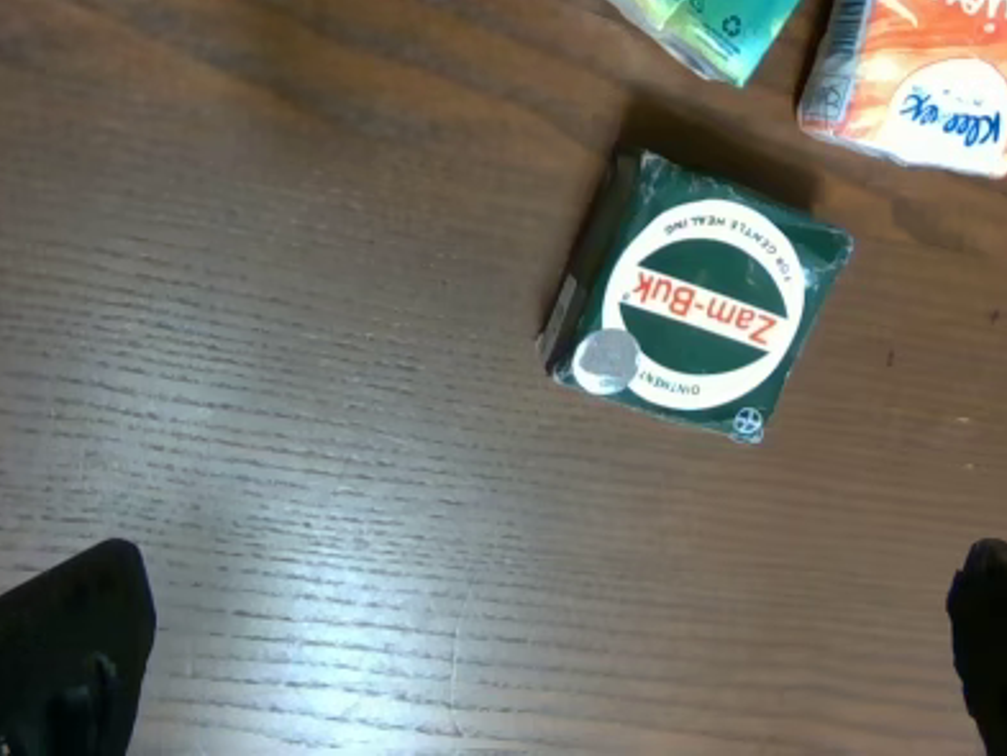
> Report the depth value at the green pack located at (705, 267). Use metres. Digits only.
0.206
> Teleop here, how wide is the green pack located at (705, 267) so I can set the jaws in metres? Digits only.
0.064
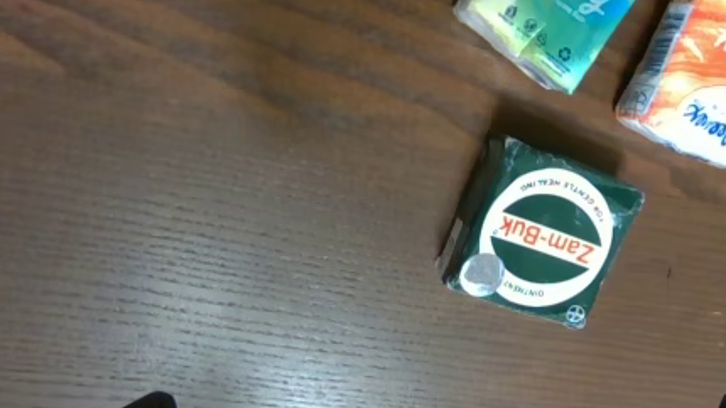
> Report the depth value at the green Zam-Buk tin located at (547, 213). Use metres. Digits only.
0.206
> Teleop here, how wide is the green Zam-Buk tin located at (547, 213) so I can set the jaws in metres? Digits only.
0.064
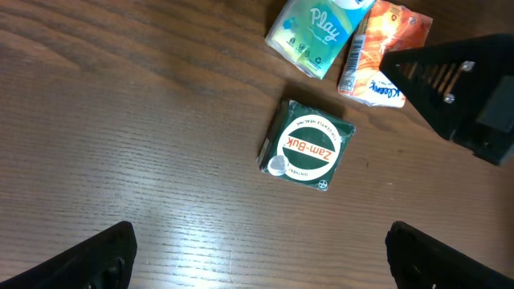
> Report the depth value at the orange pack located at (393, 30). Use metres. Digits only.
0.199
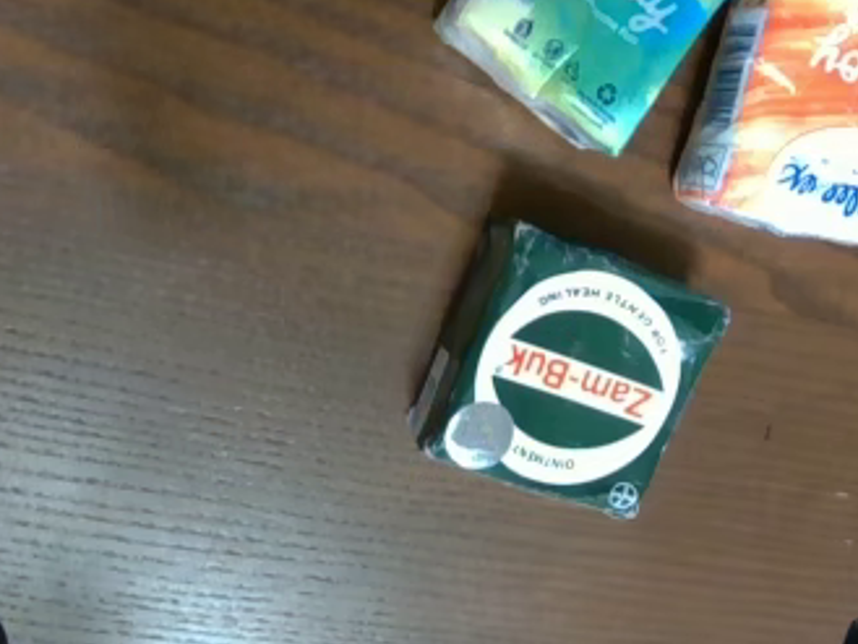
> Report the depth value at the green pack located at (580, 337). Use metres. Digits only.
0.206
